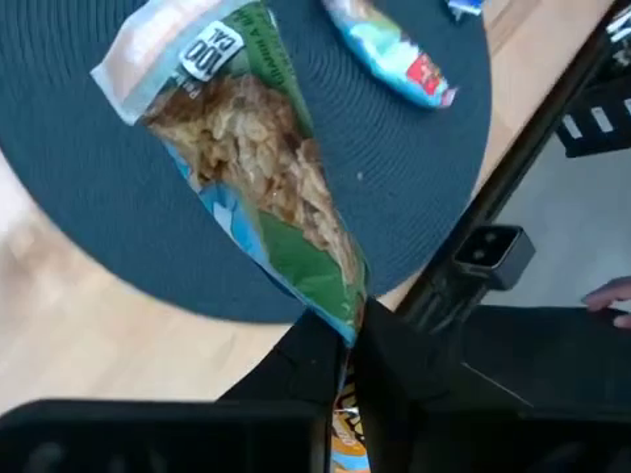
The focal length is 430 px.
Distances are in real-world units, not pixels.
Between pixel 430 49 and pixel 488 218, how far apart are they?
0.152 m

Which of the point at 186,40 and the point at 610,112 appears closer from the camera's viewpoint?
the point at 186,40

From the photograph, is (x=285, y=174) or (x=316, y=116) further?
(x=316, y=116)

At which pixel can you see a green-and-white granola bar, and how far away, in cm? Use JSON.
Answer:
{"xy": [254, 171], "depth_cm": 7.9}

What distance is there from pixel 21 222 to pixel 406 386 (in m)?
0.242

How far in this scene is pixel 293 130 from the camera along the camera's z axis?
0.269 ft

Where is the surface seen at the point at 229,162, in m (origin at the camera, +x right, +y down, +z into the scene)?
(-0.016, -0.014, 0.079)

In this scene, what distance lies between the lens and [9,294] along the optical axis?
0.222 metres

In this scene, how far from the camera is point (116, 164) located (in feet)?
0.803

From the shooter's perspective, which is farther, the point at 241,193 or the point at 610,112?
the point at 610,112

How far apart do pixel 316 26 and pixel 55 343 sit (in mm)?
271

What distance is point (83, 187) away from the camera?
0.236 metres

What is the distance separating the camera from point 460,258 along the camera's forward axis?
0.351m

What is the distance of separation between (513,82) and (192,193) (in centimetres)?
32.1

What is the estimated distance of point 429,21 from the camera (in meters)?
0.357

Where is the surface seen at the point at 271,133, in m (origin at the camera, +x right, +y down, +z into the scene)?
(-0.008, -0.019, 0.080)

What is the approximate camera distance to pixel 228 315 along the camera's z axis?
279 millimetres

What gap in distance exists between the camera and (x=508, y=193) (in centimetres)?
40.3
